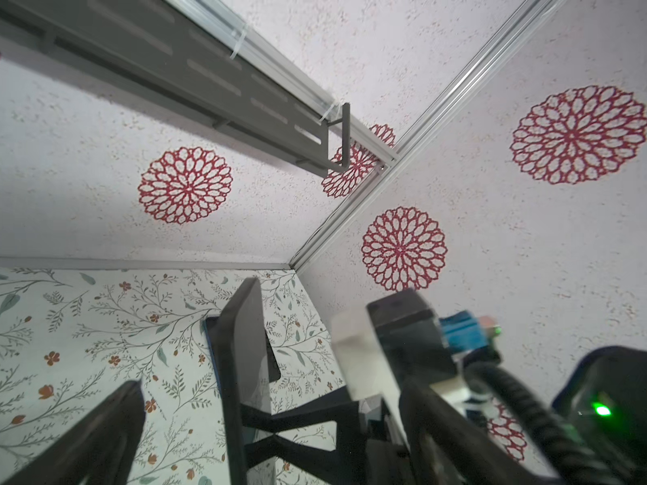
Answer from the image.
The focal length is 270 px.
Seen from the camera, pixel <333, 176> lies at a depth of 26.5 inches.
Judging by eye, pixel <565, 150> is 22.5 inches from the camera.
The distance between the camera and pixel <479, 84> comes out to 25.2 inches.
A string stretched from pixel <106, 436> to pixel <565, 150> would measure 28.9 inches.
Pixel <257, 79> sits 13.7 inches from the camera.
In camera coordinates, pixel <549, 106> has a depth of 23.0 inches.
From the lens, pixel <106, 436> is about 2.5 inches away.
Relative to the camera, pixel <402, 99> sits at a depth of 23.5 inches.
